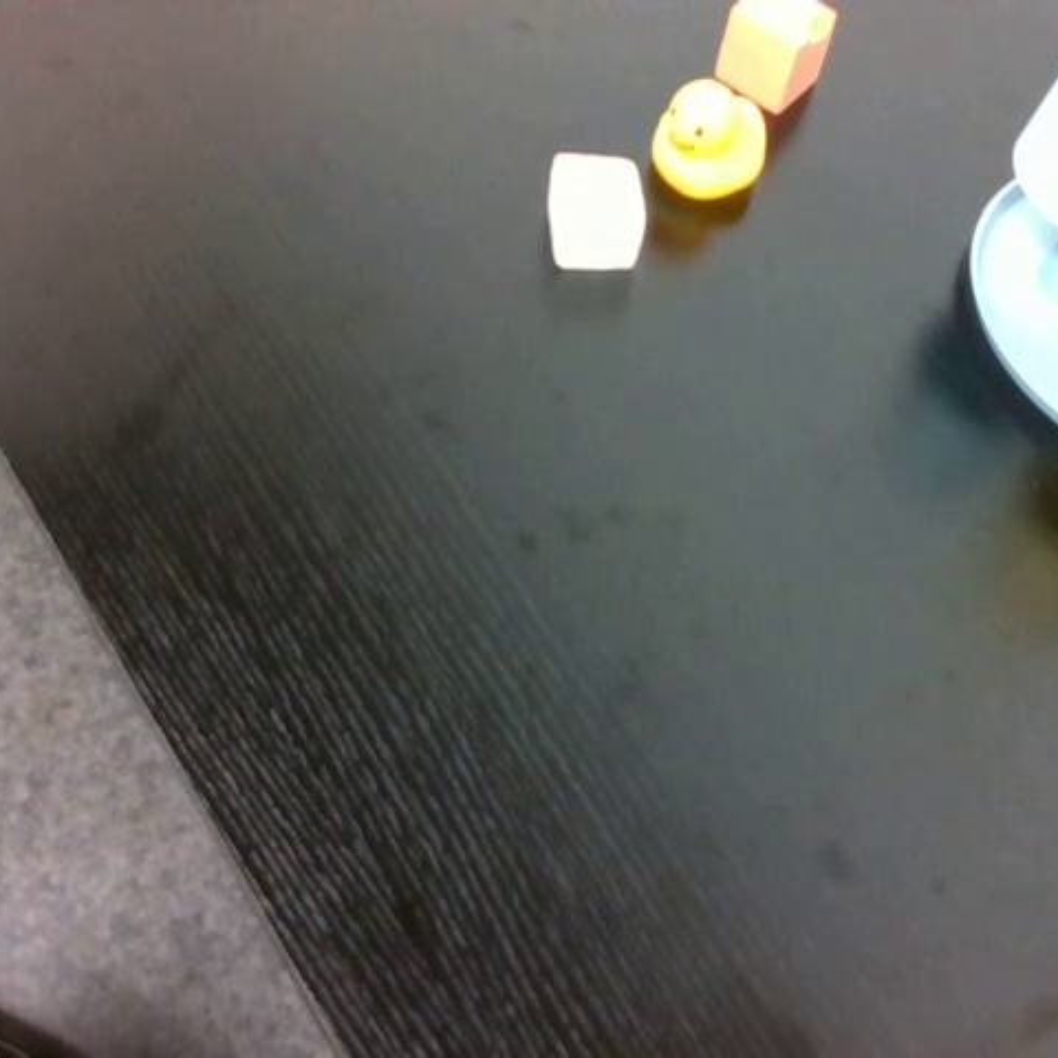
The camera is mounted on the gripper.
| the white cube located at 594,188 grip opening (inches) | 1.6 |
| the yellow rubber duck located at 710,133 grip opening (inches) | 2.0 |
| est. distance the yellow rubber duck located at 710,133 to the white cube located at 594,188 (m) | 0.064 |
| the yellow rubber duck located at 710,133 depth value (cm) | 58.6 |
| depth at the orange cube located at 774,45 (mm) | 602 |
